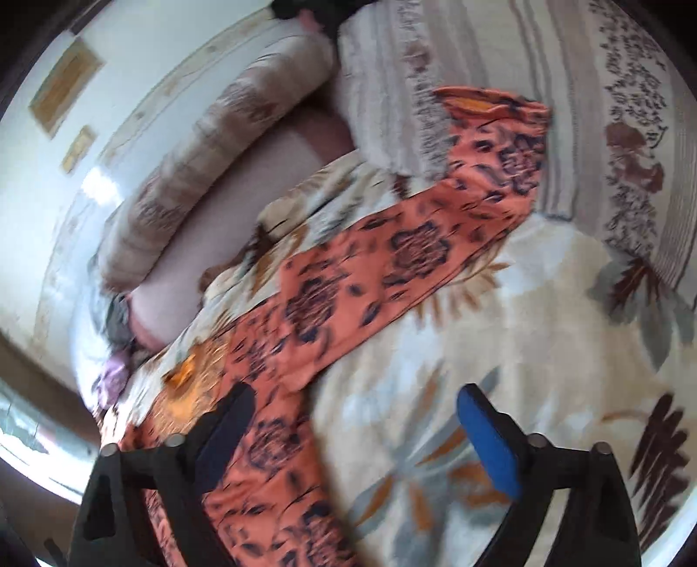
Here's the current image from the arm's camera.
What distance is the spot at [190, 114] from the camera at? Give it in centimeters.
approx. 51.9 cm
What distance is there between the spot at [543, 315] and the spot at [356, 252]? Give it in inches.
approx. 8.0 in
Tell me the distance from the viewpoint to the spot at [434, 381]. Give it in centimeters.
approx. 19.1 cm
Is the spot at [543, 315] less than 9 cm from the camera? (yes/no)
no
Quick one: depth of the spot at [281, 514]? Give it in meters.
approx. 0.167 m
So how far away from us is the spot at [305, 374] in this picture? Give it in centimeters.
approx. 24.9 cm
